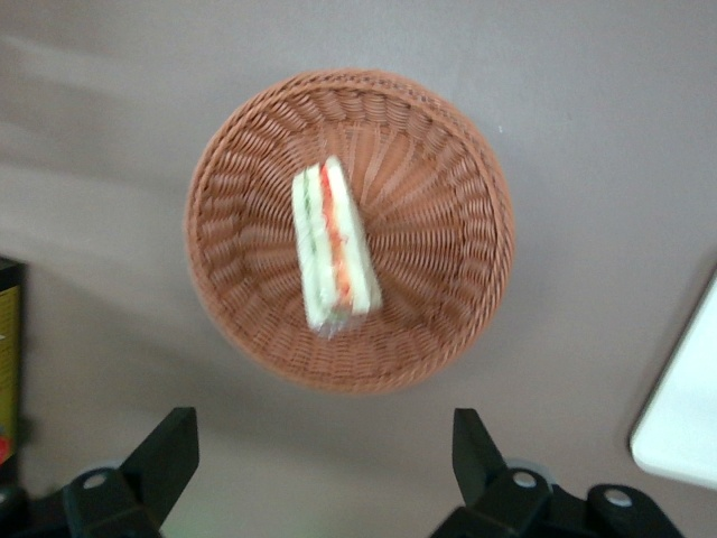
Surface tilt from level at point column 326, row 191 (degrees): 43
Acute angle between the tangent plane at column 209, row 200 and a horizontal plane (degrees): 63
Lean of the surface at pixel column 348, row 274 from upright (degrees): 50
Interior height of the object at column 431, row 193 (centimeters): 4.6
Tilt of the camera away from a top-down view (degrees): 17
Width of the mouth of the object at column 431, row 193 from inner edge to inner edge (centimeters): 27.5
